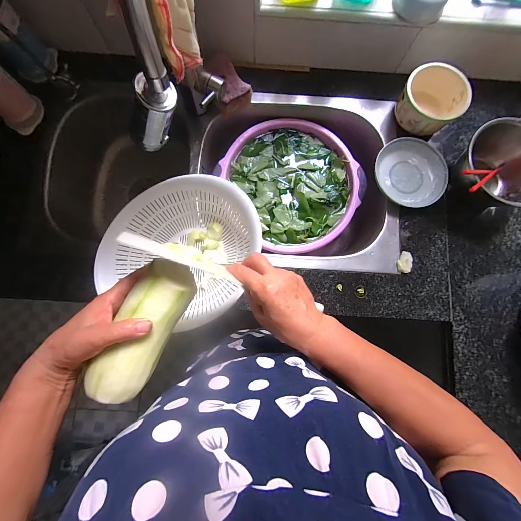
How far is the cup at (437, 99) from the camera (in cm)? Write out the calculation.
Edge pixels: (395, 103), (471, 102)
Real span ≈ 16.2 cm
Span in pixels = √((471 − 395)² + (103 − 102)²) = 76 px
Focal length ≈ 240 px
Distance = focal length × real span / span in pixels = 240 × 16.2 / 76 = 51.2 cm
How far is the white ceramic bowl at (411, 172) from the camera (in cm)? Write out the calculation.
Edge pixels: (374, 172), (448, 172)
Real span ≈ 15.8 cm
Span in pixels = 448 − 374 = 74 px
Distance = focal length × real span / span in pixels = 240 × 15.8 / 74 = 51.2 cm
